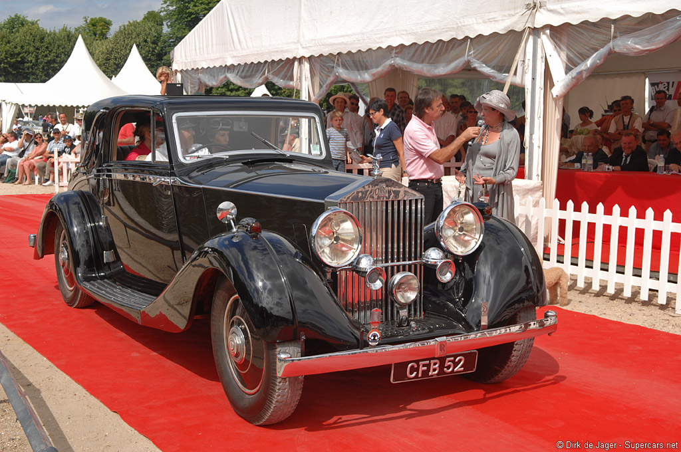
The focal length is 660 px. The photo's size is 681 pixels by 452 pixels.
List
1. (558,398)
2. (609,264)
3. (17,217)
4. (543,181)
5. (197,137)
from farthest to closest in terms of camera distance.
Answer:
(17,217) → (543,181) → (609,264) → (197,137) → (558,398)

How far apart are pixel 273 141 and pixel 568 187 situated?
502 cm

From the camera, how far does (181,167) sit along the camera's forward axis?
4492mm

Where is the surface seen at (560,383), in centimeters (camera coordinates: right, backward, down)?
(136, -409, 98)

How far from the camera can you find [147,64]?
211ft

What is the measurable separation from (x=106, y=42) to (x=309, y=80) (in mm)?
61713

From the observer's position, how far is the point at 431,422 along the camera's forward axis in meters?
3.49

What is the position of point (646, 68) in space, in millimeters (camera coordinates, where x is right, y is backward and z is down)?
(5435, -11719, -2797)

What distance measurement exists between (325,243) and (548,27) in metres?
4.97

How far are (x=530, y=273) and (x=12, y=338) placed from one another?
370 cm

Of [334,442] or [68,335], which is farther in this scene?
[68,335]

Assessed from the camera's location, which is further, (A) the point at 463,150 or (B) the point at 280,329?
(A) the point at 463,150

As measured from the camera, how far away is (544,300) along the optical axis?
12.7 ft

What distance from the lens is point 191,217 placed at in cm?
441

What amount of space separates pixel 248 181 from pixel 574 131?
8571 mm

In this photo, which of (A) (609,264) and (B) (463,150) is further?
(B) (463,150)

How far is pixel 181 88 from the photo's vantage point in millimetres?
5688

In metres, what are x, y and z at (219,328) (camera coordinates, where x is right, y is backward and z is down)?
(-0.66, -3.63, 0.56)

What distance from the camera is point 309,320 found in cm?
318

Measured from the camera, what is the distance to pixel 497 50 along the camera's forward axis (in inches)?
305

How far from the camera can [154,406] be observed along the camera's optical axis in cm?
366

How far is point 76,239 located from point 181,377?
69.9 inches

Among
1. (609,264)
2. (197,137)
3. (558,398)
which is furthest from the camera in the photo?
(609,264)
